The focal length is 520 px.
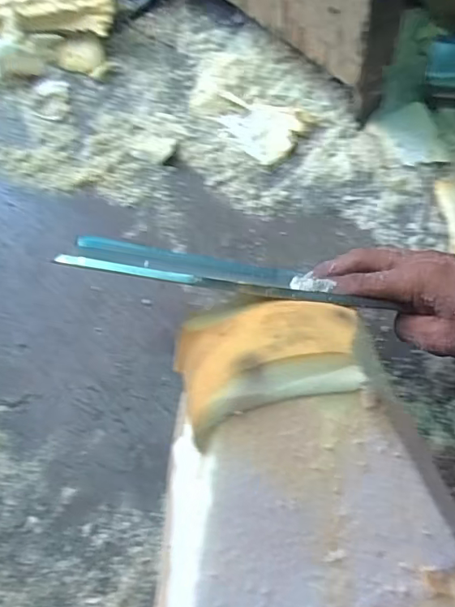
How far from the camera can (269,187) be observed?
0.548 meters

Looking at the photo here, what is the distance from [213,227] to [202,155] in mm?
90

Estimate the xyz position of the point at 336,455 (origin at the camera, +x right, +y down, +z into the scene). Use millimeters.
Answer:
(62, 85, 287)

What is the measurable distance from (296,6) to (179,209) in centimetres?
22.9

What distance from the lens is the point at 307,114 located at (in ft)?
1.884

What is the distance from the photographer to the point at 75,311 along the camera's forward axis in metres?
0.513

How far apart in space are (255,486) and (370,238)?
315 mm

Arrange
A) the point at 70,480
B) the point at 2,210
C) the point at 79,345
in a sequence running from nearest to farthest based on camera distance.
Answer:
the point at 70,480 → the point at 79,345 → the point at 2,210

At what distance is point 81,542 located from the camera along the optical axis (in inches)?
17.05

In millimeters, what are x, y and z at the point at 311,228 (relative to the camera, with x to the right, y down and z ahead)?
(88, -77, 529)

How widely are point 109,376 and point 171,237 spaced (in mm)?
153

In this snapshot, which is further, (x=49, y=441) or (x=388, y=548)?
(x=49, y=441)

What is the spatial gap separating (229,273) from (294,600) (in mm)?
235

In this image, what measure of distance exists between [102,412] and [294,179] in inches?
11.91

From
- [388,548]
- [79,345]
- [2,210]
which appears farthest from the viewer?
[2,210]

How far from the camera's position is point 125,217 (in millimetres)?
547

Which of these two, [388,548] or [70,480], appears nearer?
[388,548]

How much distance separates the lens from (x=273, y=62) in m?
0.605

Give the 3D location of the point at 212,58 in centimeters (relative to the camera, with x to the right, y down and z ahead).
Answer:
(-1.6, -29.1, 61.8)

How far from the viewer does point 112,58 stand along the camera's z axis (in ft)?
2.044

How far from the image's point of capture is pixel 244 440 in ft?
0.942

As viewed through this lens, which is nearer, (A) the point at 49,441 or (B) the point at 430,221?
(A) the point at 49,441

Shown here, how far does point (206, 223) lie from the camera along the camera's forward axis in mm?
539
